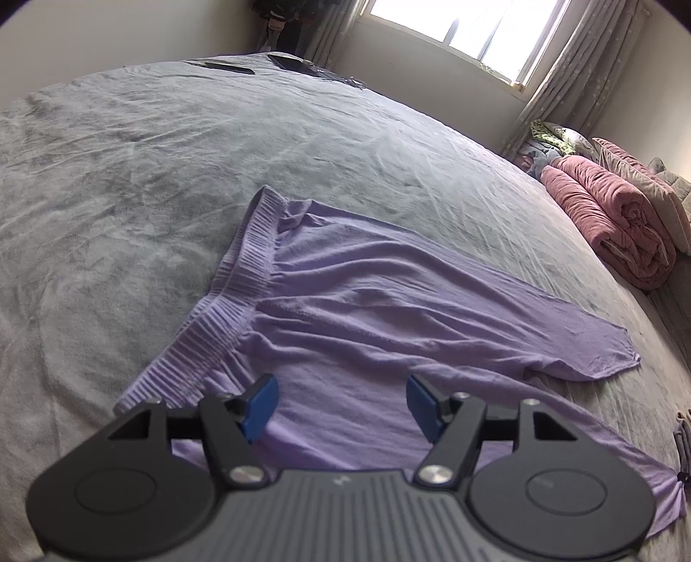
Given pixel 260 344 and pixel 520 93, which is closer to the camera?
pixel 260 344

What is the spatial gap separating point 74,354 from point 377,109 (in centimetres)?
103.8

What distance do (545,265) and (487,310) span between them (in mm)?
306

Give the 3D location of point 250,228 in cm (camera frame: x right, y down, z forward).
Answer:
(-6.6, -5.6, 22.7)

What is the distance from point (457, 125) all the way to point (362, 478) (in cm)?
266.3

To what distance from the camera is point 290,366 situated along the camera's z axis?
0.577 feet

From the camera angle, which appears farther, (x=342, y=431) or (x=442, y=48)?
(x=442, y=48)

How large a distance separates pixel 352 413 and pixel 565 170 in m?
1.591

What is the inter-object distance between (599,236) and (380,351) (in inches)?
44.08

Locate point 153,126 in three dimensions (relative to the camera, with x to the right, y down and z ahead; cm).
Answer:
(-25.0, -23.8, 33.2)

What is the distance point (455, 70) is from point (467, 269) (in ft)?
7.982

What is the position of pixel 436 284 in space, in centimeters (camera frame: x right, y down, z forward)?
(8.6, -1.8, 28.2)

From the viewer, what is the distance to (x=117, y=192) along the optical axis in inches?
8.93

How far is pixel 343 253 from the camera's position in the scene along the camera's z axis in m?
0.256

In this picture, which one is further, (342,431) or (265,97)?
(265,97)

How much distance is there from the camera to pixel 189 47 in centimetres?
130.4

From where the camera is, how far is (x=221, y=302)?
6.93 inches

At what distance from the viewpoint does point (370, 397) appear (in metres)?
0.183

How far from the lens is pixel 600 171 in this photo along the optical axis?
0.912 meters

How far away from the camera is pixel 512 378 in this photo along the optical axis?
23.5 cm

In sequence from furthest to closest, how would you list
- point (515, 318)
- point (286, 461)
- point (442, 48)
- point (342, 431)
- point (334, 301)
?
point (442, 48) > point (515, 318) > point (334, 301) > point (342, 431) > point (286, 461)

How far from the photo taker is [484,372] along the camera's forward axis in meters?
0.226

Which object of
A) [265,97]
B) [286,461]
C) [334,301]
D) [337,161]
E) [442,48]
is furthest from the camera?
[442,48]
